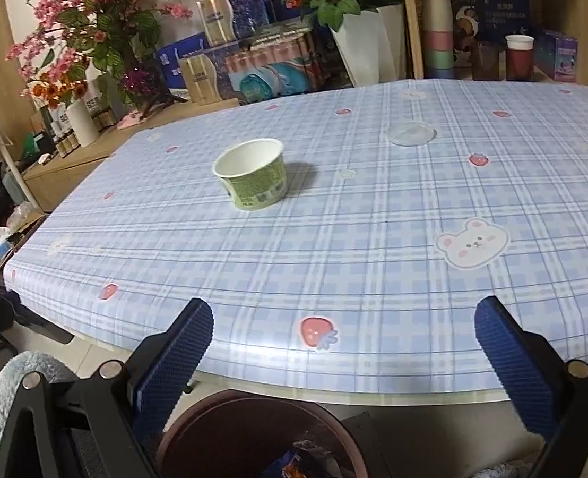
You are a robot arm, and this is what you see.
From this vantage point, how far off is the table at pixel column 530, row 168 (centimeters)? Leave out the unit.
29.7
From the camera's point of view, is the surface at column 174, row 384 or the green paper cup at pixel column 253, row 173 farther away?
green paper cup at pixel column 253, row 173
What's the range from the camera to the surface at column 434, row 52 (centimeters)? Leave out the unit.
55.2
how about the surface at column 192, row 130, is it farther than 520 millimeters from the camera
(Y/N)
Y
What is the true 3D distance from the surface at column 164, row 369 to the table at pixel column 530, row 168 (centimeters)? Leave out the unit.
39.1
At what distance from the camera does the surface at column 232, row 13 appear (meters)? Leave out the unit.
0.754
